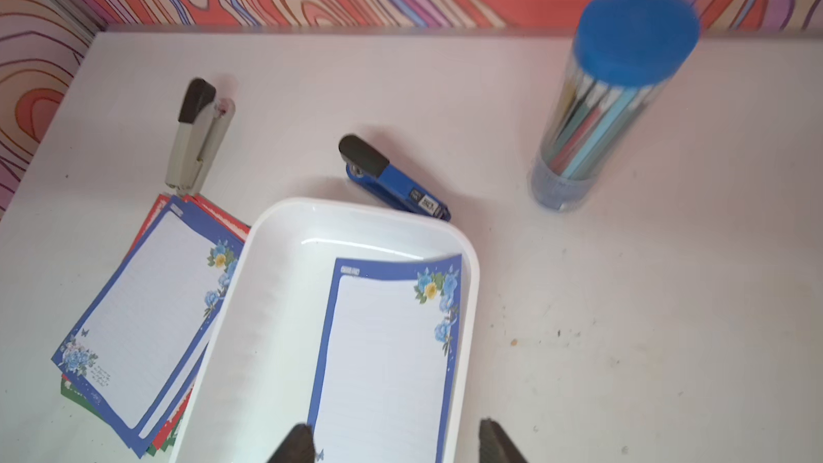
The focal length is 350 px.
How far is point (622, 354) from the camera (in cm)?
34.5
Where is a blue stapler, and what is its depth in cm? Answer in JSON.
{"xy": [372, 170], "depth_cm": 40.3}
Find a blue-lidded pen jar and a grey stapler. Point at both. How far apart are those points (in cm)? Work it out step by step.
Blue-lidded pen jar: pixel (637, 36), depth: about 21.8 cm
Grey stapler: pixel (207, 114), depth: about 49.5 cm
Offset across the image: about 42.7 cm
Depth offset = 49.5 - 21.8 = 27.7 cm
Total distance = sqrt(offset across the image^2 + depth offset^2) = sqrt(42.7^2 + 27.7^2) = 50.9 cm
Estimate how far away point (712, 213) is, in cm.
37.0
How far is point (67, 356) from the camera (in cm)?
45.6
